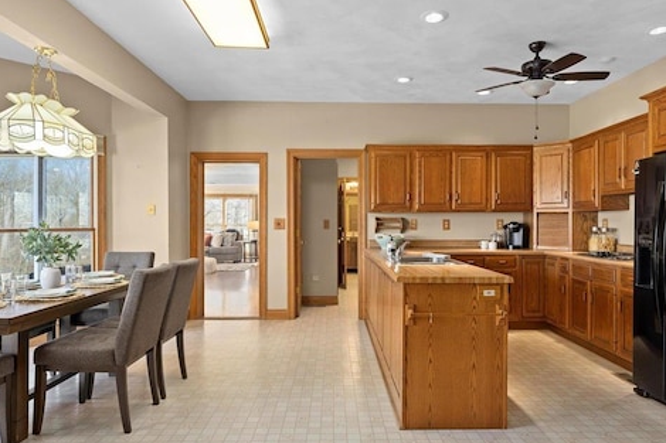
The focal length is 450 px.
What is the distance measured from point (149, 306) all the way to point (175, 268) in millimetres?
374

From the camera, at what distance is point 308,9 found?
3211 millimetres

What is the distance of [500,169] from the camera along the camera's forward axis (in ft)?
17.9

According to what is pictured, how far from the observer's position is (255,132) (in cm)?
574

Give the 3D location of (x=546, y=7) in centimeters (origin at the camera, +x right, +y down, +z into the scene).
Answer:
(149, -150, 311)

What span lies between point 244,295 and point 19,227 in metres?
3.42

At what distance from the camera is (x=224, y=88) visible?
5.19m

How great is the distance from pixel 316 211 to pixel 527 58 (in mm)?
3594

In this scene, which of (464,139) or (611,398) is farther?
(464,139)

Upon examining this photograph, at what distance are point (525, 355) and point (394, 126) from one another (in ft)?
10.1

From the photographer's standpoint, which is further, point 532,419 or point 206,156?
point 206,156

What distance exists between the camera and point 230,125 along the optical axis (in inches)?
226

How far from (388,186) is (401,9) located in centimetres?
252

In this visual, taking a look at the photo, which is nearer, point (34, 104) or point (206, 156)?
point (34, 104)

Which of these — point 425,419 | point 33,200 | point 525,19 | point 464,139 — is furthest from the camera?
point 464,139

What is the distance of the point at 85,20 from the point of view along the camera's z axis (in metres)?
3.36

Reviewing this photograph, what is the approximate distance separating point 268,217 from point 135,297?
307cm

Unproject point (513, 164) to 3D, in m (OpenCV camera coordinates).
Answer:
(2.21, -0.69, 5.45)

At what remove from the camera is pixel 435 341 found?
2717 millimetres

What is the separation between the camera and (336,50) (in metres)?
3.99

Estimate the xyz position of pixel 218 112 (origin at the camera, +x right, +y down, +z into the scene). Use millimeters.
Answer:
(-1427, -1371, 5744)

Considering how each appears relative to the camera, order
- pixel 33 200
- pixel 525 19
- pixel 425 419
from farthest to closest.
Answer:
pixel 33 200 → pixel 525 19 → pixel 425 419

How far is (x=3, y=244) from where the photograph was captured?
4659 mm
